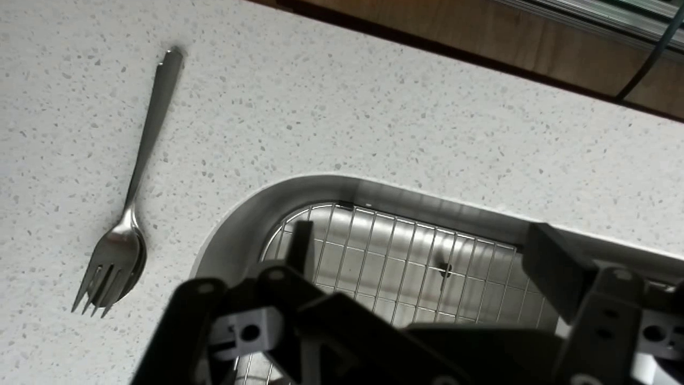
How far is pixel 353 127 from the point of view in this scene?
27.6cm

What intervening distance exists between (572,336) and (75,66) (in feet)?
1.023

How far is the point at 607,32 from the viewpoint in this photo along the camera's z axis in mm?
463

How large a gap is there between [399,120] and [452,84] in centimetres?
4.7

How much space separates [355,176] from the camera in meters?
0.277

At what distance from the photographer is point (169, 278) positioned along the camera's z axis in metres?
0.266

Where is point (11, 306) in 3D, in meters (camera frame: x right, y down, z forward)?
(-0.219, 0.074, 0.258)

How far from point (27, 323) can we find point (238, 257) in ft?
0.587

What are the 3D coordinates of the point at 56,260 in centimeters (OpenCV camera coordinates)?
(-19.1, 4.4, 26.1)

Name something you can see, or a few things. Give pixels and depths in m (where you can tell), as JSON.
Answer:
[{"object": "sink", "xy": [247, 231]}, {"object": "spoon", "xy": [140, 262], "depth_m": 0.256}, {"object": "worktop", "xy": [347, 123], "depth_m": 0.275}, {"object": "fork", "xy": [118, 246], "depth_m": 0.252}]

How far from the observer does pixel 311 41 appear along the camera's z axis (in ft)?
0.899

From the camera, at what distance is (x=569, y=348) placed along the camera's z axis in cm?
7.8

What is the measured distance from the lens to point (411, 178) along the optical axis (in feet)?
0.913

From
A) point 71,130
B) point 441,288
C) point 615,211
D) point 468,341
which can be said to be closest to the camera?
point 468,341

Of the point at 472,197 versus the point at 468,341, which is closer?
the point at 468,341

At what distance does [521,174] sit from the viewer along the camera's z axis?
0.285m

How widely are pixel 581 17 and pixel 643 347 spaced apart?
46.2cm

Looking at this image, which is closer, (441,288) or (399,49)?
(399,49)
